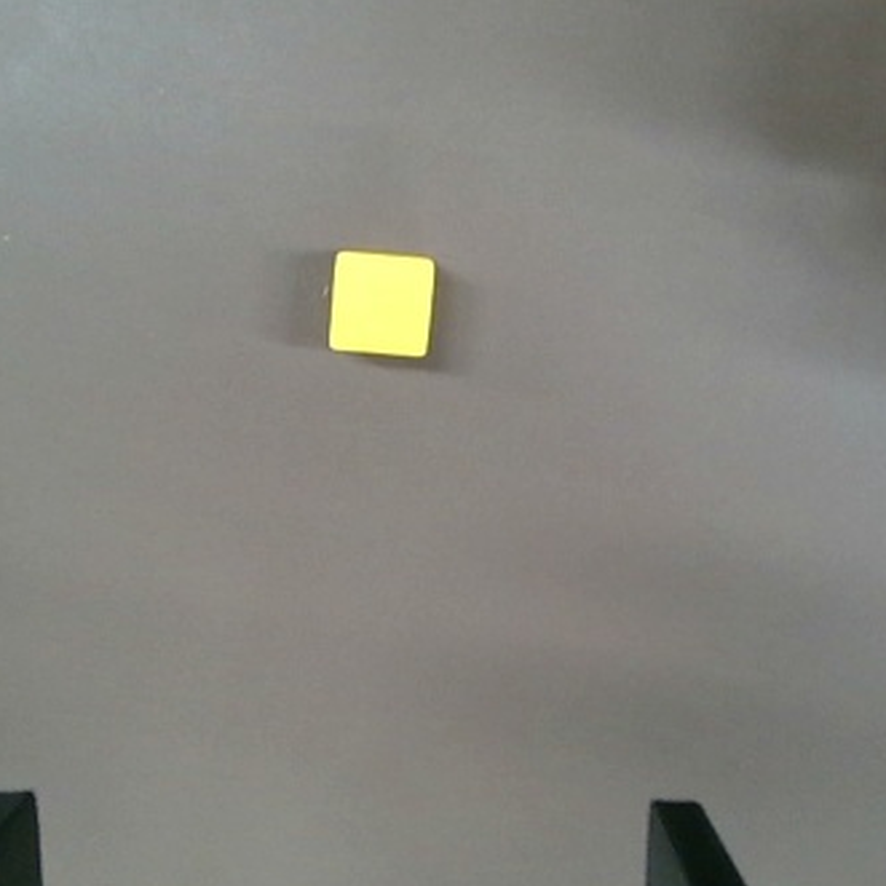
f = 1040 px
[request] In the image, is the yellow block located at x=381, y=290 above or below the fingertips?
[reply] above
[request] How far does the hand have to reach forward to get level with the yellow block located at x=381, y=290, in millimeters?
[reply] 372 millimeters
